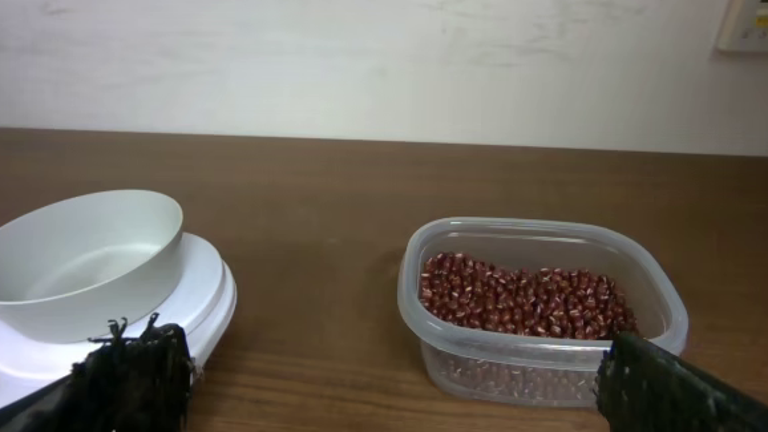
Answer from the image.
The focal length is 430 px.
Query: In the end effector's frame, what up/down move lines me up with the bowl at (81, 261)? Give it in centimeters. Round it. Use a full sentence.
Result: For the arm to point straight at the bowl at (81, 261), its up/down shift in the end effector's frame is 11 cm down.
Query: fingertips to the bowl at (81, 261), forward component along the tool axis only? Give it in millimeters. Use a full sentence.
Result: Measured along the approach axis, the fingertips are short of the bowl at (81, 261) by 194 mm.
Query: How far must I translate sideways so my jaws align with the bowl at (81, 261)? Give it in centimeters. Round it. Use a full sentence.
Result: To be in line with the bowl at (81, 261), the fingertips should slide 24 cm to the left.
